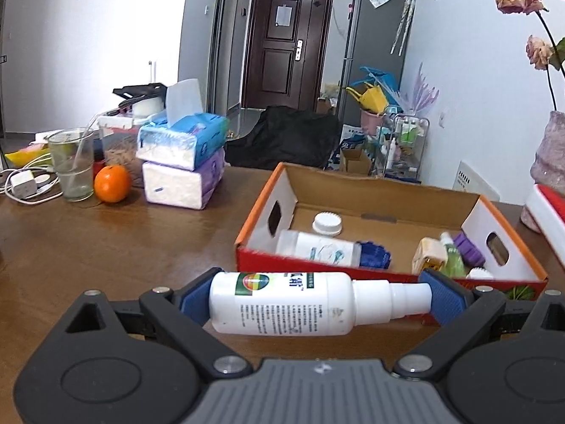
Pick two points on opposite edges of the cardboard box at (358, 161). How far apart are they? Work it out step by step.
Physical size ≈ 23.7 cm
Edges: (340, 161), (371, 162)
Size in pixels = √((371 - 340)² + (162 - 161)²) = 31 px
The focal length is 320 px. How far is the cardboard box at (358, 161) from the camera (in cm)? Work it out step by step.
Distance from the camera = focal length × physical size / size in pixels = 320 × 23.7 / 31 = 244.6 cm
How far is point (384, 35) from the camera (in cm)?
267.4
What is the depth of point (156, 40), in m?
2.198
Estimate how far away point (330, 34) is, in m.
4.173
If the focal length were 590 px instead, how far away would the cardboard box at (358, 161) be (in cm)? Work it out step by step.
Distance from the camera = focal length × physical size / size in pixels = 590 × 23.7 / 31 = 451.1 cm
